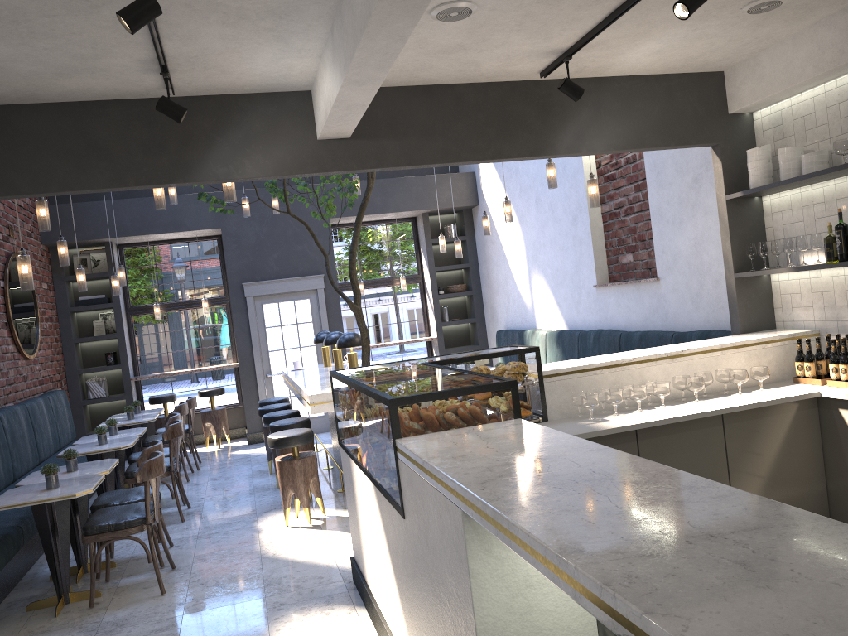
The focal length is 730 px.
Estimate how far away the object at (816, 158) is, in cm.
458.3
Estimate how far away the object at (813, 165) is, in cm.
458.4
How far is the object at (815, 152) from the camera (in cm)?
458.1
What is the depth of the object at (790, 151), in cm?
476.3
